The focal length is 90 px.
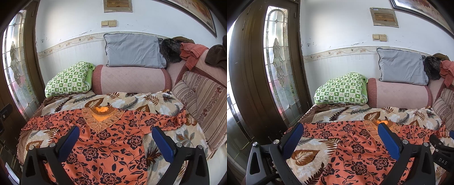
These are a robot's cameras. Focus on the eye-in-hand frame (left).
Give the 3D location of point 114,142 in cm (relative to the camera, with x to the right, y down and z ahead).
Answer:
(-0.2, 19.9, 38.3)

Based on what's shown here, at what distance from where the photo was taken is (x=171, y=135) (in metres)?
0.380

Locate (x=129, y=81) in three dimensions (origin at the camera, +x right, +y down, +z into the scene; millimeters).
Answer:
(128, -174, 779)

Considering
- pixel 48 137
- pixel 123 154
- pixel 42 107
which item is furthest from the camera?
pixel 42 107

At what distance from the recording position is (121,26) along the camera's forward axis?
72.3 cm

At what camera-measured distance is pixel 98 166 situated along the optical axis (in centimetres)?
27.8

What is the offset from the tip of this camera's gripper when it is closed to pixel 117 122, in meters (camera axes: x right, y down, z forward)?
(0.014, 0.090, 0.370)

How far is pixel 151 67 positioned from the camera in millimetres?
817

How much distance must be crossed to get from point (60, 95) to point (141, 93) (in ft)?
2.443

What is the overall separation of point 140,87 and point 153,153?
0.593 metres

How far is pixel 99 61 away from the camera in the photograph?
953 mm

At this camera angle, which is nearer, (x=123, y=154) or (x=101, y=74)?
(x=123, y=154)

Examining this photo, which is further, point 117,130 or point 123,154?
point 117,130

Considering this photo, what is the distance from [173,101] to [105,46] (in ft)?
2.934

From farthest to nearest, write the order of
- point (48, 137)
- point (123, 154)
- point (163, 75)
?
point (163, 75), point (48, 137), point (123, 154)

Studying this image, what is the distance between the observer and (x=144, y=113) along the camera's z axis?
0.533m

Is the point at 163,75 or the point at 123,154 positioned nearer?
the point at 123,154

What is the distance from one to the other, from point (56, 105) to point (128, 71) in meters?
0.714

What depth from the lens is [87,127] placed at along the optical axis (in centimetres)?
46.5

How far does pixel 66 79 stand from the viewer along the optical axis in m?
0.711

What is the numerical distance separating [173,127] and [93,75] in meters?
0.810

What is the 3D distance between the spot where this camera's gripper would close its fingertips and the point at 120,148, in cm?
28.1

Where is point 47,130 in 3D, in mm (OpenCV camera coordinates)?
(-447, 196, 428)

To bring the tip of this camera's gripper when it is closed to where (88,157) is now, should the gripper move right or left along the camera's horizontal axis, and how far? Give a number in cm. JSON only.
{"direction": "left", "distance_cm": 11.4}

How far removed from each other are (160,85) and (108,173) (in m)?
0.832

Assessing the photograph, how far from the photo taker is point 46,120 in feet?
1.647

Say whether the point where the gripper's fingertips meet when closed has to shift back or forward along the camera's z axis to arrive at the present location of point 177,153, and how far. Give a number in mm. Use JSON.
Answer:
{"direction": "back", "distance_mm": 73}
